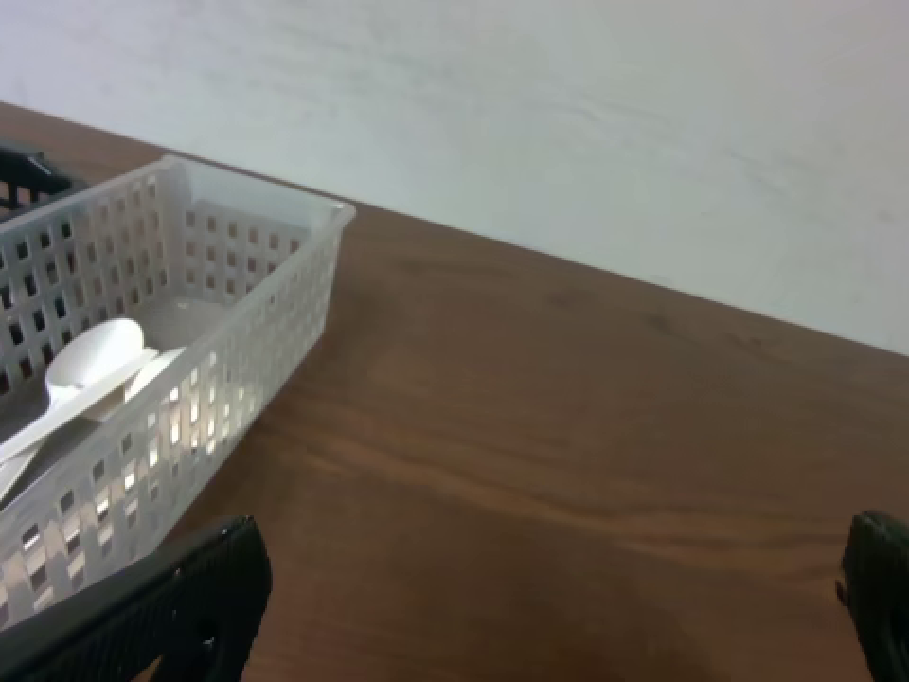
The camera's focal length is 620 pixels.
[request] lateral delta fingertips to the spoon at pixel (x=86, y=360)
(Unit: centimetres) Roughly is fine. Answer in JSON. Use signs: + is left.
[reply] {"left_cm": 23}
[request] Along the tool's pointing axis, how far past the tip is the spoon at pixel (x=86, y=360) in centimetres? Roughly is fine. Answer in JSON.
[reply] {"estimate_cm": 20}
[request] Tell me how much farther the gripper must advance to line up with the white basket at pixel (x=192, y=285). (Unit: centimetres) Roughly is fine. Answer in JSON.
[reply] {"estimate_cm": 30}
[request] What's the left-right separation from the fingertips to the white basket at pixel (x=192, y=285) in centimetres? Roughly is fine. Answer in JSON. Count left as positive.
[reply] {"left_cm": 23}
